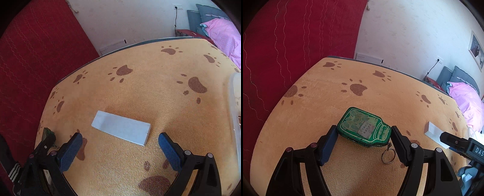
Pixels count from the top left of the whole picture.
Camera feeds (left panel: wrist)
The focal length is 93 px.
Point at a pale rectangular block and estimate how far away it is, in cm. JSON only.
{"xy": [122, 127], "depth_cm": 12.5}
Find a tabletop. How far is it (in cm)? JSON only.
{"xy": [158, 84], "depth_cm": 15.8}
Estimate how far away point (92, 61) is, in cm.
32.9
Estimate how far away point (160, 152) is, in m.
0.103
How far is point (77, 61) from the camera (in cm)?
67.7
